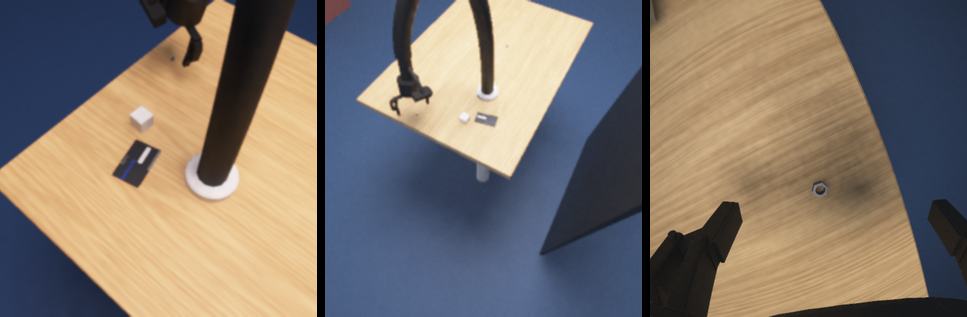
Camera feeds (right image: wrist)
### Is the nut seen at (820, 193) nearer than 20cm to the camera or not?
Yes

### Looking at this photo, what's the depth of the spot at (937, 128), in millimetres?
I'd say 1091mm.

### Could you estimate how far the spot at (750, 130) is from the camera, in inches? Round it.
Approximately 5in.

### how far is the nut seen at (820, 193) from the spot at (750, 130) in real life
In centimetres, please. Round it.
It comes to 6cm.

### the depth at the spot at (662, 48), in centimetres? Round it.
The camera is 12cm from the spot at (662, 48).

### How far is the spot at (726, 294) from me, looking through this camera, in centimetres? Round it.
I'd say 17cm.

